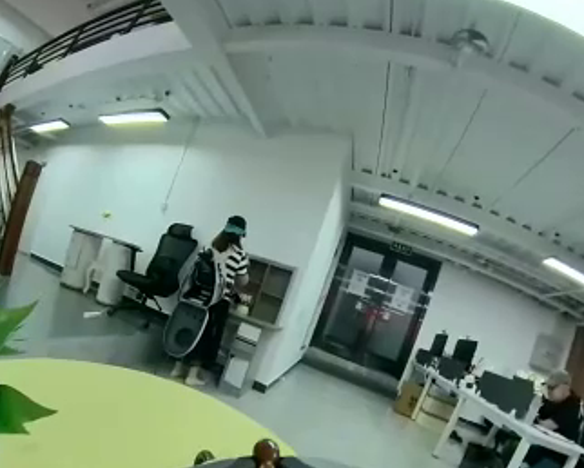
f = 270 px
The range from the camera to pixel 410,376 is 4.005 meters.
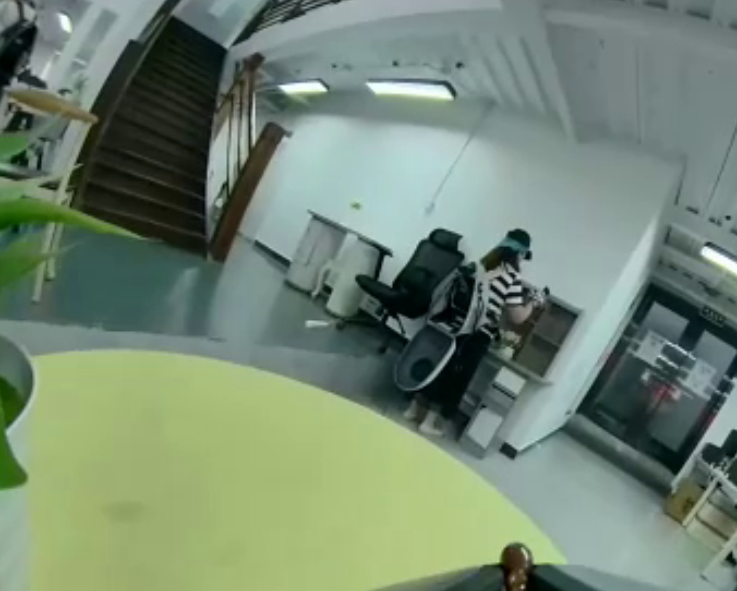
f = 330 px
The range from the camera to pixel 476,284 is 2.035 meters.
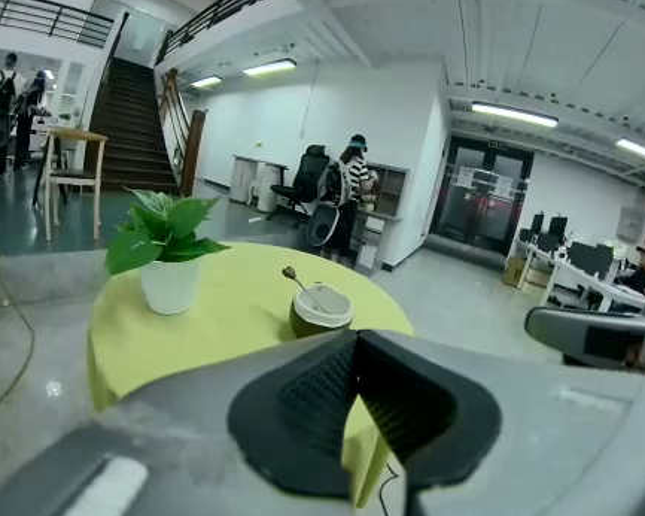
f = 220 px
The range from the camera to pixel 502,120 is 2.583 meters.
